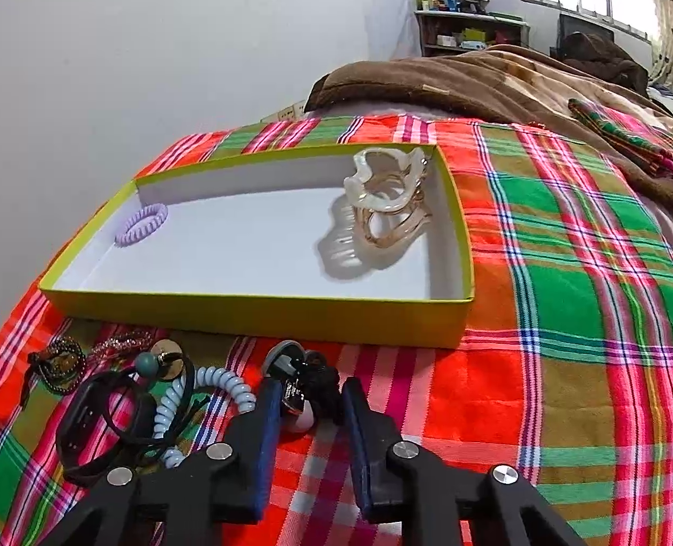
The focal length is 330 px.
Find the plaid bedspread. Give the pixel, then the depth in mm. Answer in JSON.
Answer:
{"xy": [579, 321], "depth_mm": 135}

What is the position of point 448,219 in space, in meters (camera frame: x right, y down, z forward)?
(0.062, -0.030, 0.175)

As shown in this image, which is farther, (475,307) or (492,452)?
(475,307)

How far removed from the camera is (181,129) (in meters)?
0.856

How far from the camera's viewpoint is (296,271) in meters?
0.185

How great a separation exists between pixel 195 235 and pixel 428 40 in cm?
233.7

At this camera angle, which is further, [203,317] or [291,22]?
[291,22]

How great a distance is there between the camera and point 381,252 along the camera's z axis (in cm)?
18.6

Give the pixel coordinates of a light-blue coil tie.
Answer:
[204,396]

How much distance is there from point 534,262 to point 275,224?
0.168m

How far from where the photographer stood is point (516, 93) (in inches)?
18.92

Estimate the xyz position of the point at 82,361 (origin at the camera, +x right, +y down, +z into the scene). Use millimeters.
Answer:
(-158, 51, 155)

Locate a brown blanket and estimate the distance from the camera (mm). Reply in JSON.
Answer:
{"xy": [499, 81], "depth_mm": 500}

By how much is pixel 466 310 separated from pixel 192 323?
0.129 m

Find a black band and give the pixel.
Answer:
[97,429]

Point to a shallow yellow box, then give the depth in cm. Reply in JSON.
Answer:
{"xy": [258, 316], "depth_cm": 14.2}

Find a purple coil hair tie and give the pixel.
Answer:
[142, 224]

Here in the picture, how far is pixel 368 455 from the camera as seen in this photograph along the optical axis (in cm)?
7.6

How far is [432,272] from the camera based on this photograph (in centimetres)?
17.1

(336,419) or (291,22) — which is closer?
(336,419)

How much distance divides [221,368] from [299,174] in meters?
0.167

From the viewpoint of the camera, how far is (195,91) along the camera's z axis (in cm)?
83.9

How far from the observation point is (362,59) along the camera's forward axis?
141.6 centimetres
